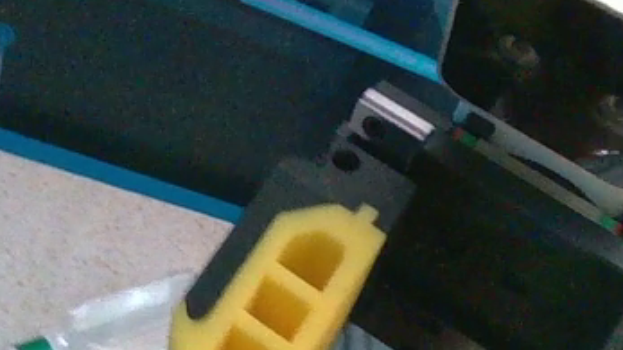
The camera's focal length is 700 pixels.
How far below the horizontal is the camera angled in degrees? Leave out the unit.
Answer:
31
